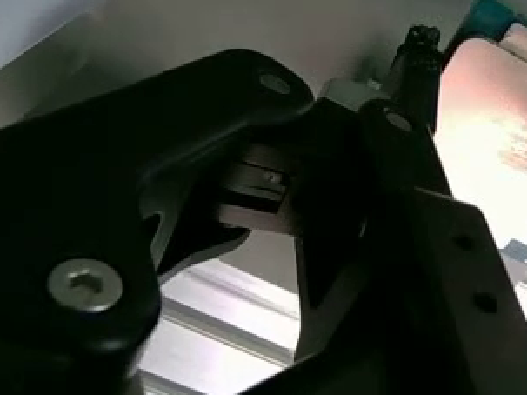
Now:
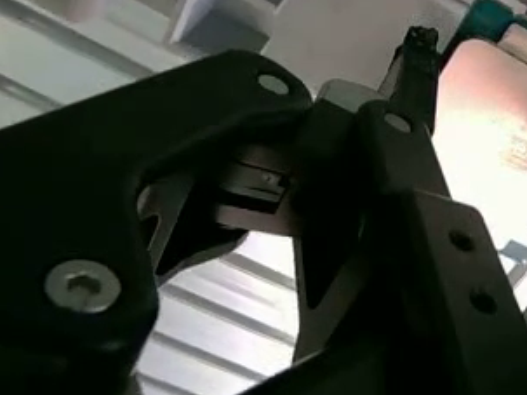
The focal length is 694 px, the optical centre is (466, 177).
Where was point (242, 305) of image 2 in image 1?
out of view
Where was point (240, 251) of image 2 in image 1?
out of view
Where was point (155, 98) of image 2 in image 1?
on the gripper
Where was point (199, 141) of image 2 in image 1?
on the gripper
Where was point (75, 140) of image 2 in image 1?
on the gripper
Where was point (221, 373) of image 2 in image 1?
out of view
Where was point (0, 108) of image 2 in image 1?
out of view
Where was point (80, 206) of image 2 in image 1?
on the gripper
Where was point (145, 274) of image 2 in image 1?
on the gripper
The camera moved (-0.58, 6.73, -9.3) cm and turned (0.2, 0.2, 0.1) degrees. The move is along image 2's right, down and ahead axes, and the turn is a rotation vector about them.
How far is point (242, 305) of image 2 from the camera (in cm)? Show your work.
Same point in image 1: out of view, so can't triangulate
Depth by eye ≈ 39.4 cm
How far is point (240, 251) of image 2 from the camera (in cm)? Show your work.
Same point in image 1: out of view, so can't triangulate
Depth by eye ≈ 37.3 cm
